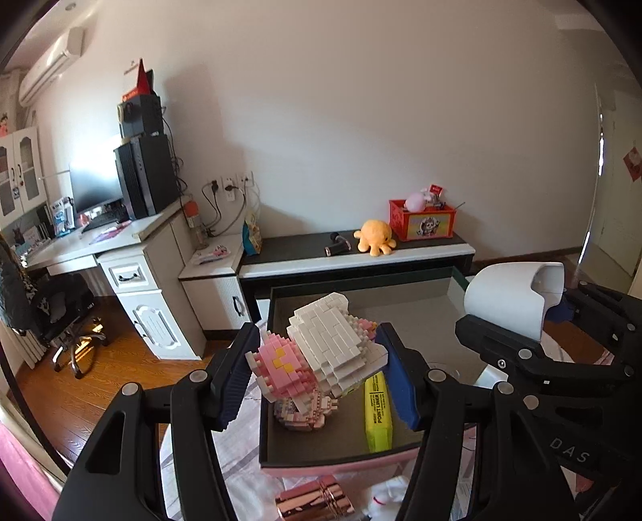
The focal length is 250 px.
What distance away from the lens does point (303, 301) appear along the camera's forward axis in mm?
339

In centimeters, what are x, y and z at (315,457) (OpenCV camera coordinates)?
(0.0, 18.0, 17.6)

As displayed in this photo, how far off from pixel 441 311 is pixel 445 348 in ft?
0.240

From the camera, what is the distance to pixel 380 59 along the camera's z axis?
91.7cm

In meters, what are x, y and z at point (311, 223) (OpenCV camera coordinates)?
(-0.019, -0.219, 1.344)

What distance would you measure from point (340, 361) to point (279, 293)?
0.828ft

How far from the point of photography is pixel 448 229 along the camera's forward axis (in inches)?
46.72

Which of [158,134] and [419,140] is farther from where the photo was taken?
[419,140]

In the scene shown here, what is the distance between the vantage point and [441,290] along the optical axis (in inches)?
13.96

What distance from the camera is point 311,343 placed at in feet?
0.303

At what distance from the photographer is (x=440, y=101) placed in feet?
3.373

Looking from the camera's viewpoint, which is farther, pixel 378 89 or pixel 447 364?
pixel 378 89

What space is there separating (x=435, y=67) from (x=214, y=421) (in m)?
1.599

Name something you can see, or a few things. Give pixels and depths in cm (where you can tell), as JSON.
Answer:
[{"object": "rose-gold cylinder", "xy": [315, 500]}, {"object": "yellow highlighter", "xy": [378, 412], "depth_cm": 20.3}, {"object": "open box", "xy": [341, 455]}]

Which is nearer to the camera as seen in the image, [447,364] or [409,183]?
[447,364]

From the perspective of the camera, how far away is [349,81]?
98.1cm

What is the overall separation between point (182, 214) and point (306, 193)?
2.138 feet

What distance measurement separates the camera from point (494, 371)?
0.190 m
